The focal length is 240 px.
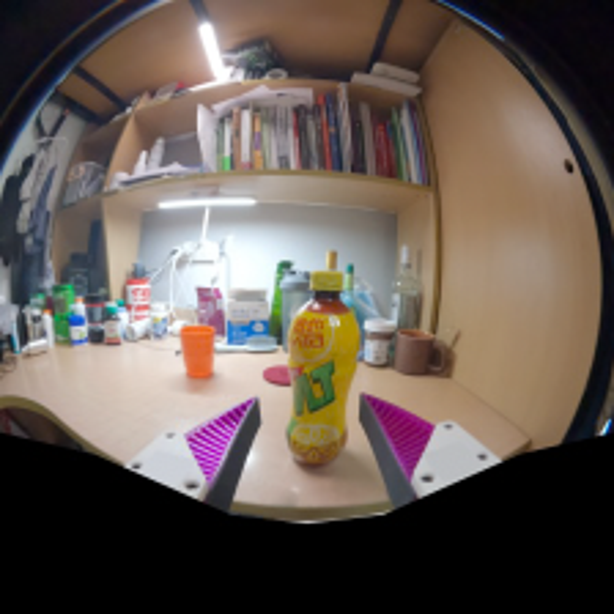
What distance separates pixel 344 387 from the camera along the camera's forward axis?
0.680ft

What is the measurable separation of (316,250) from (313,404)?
2.495 feet

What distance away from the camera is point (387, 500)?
158mm

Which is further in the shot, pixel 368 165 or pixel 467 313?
pixel 368 165

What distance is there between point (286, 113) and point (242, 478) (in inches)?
31.62

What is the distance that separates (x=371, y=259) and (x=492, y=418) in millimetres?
751

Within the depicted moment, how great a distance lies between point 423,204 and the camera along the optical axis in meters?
0.578

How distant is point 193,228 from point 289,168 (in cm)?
50.9

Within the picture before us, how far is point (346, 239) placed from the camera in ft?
2.971

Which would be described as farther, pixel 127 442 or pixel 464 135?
pixel 464 135

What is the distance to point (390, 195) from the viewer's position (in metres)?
0.606

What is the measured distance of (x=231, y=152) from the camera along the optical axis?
53.5 cm

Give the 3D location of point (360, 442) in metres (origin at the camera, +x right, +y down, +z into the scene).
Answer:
(0.066, 0.175, 0.264)

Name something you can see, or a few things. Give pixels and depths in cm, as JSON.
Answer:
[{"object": "wooden desk", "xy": [124, 407], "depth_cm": 25.9}, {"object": "pink coaster", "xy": [278, 374], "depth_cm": 47.8}, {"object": "yellow drink bottle", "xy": [324, 368], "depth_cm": 19.7}, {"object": "orange cup", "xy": [198, 349], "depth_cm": 41.5}, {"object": "brown mug", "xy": [420, 352], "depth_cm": 48.8}]

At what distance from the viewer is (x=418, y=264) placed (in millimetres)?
644

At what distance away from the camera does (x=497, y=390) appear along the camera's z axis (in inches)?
12.02

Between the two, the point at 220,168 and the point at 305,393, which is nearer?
the point at 305,393

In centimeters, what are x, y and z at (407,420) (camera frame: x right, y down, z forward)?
(5.0, 5.9, 10.5)
